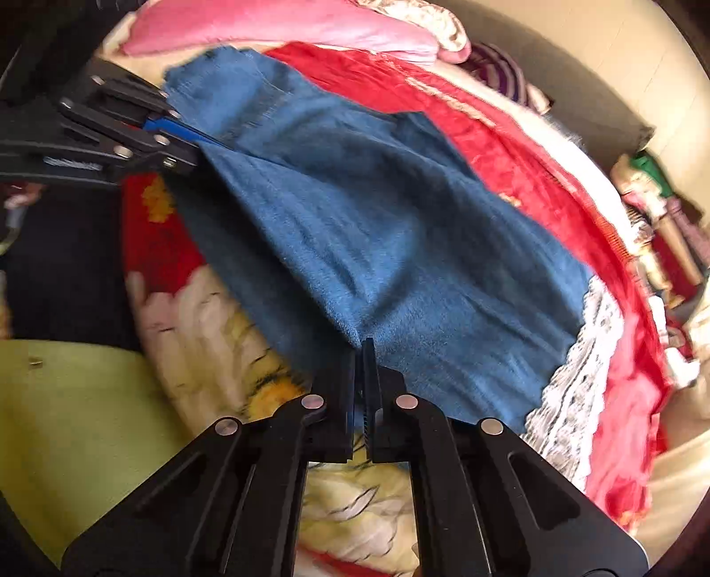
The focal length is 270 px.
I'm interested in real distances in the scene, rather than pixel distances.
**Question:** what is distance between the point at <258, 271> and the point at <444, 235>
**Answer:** 10.7 centimetres.

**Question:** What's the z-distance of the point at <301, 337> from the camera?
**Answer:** 12.3 centimetres.

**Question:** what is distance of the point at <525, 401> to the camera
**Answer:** 12.0 centimetres.

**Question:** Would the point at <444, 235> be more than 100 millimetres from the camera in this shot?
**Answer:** Yes.

